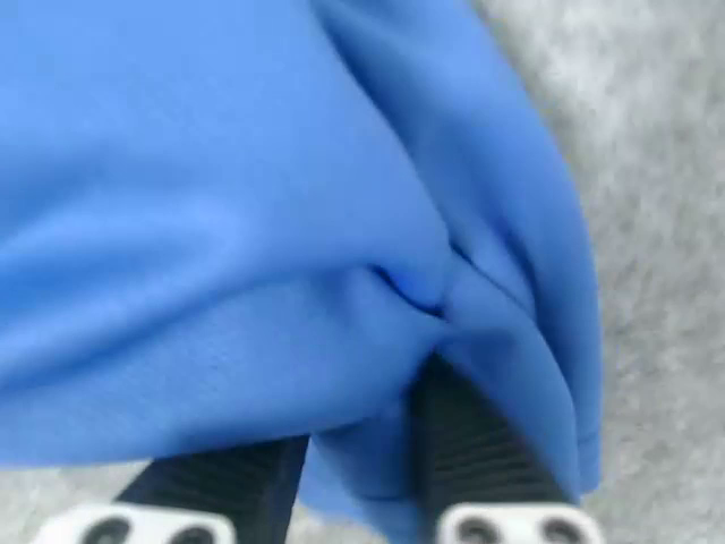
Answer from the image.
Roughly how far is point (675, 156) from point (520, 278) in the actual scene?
4.1 cm.

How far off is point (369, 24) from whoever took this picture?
9.5 cm.

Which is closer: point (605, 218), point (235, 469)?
Point (235, 469).

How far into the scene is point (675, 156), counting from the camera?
10.9 cm.

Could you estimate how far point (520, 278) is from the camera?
11.5 cm.

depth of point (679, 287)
12.1 cm.

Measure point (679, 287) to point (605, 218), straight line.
2.7 cm.

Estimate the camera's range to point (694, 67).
10.3 cm.

